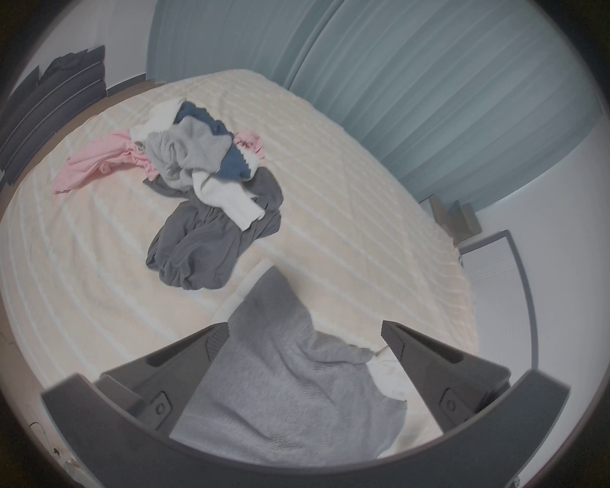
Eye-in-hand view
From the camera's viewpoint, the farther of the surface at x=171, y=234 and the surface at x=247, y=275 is the surface at x=247, y=275.
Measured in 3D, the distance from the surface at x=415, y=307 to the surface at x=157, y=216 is 0.751 m.
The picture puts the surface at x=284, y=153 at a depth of 0.476 m.
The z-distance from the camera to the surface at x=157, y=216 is 0.248 m.
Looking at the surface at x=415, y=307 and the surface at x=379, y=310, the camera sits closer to the surface at x=379, y=310.
